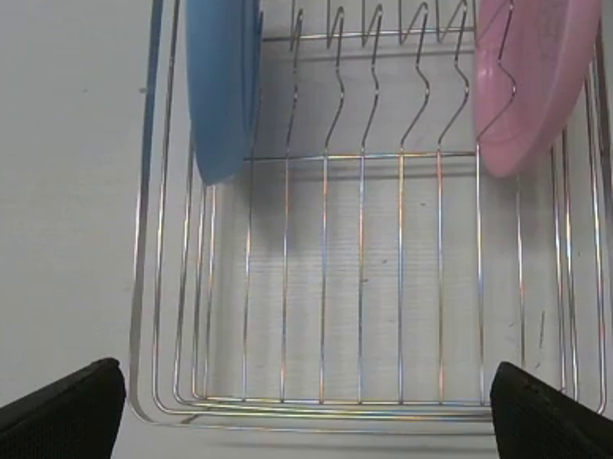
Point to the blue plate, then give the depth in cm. [223, 46], 35 cm
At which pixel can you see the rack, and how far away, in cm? [364, 393], 49 cm
